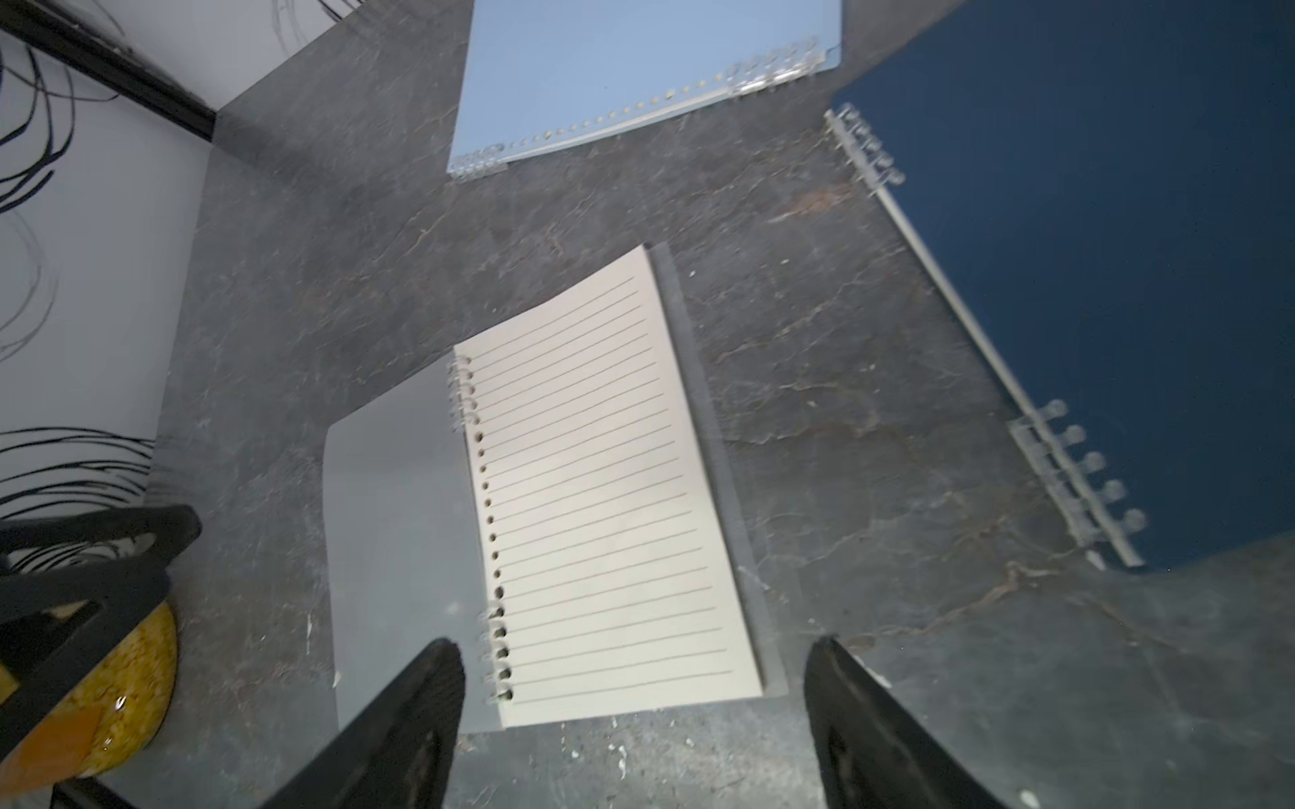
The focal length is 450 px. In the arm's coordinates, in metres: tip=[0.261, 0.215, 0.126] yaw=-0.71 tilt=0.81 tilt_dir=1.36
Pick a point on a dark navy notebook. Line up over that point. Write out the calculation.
Dark navy notebook: at (1081, 170)
Spot straight below the gripper: (757, 585)
Offset right in the image ≈ 0.129 m
Offset up in the image ≈ 0.146 m
Image right, in the arm's axes = (cos(yaw), sin(yaw)) = (cos(-0.71), sin(-0.71)) = (0.758, -0.652)
Image up, in the arm's axes = (-sin(yaw), cos(yaw)) = (0.652, 0.758)
Move = offset right · image right + offset up · image up = 0.129 · (0.758, -0.652) + 0.146 · (0.652, 0.758) = (0.193, 0.027) m
New position = tip + move = (0.261, 0.215) + (0.193, 0.027) = (0.454, 0.242) m
Distance to move = √(0.193² + 0.027²) = 0.195 m
Lined up before the move (within 0.02 m)? 0.195 ≥ 0.02, so no
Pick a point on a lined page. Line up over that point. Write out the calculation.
Lined page: at (609, 574)
Spot straight below the gripper: (757, 585)
Offset right in the image ≈ -0.074 m
Offset up in the image ≈ 0.000 m
Image right, in the arm's axes = (cos(yaw), sin(yaw)) = (cos(-0.71), sin(-0.71)) = (0.758, -0.652)
Image up, in the arm's axes = (-sin(yaw), cos(yaw)) = (0.652, 0.758)
Move = offset right · image right + offset up · image up = -0.074 · (0.758, -0.652) + 0.000 · (0.652, 0.758) = (-0.056, 0.048) m
New position = tip + move = (0.261, 0.215) + (-0.056, 0.048) = (0.205, 0.263) m
Distance to move = √((-0.056)² + 0.048²) = 0.074 m
Lined up before the move (within 0.02 m)? 0.074 ≥ 0.02, so no
